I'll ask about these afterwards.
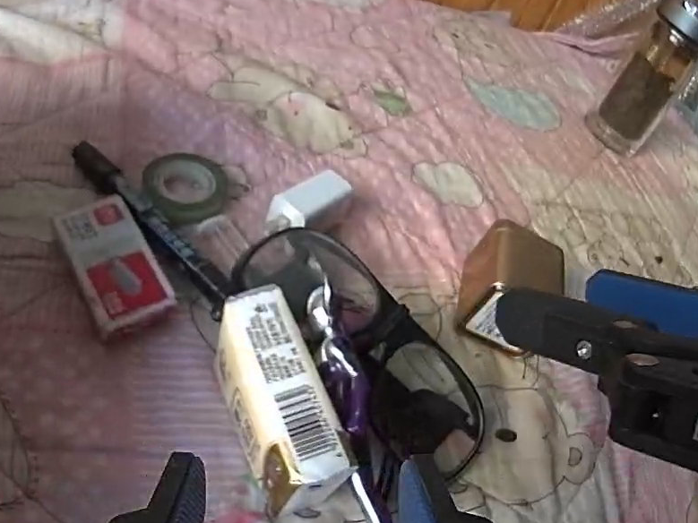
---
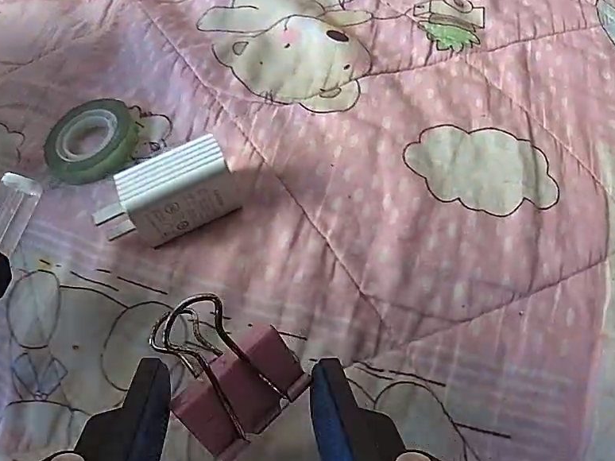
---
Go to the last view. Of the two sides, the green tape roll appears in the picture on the left.
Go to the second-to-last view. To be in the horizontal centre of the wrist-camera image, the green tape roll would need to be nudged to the right.
